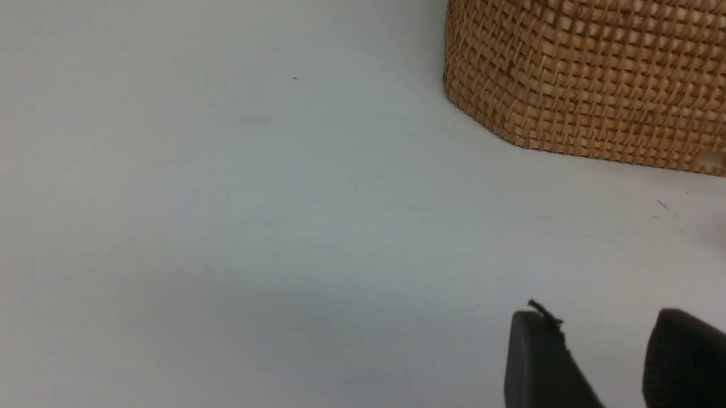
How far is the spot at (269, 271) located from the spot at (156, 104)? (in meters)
0.124 m
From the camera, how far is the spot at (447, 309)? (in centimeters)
24.1 cm
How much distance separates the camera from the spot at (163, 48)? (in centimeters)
34.2 cm
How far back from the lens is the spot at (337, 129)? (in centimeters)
31.4 cm
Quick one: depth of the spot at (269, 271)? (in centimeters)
24.1 cm
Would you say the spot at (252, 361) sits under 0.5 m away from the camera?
Yes
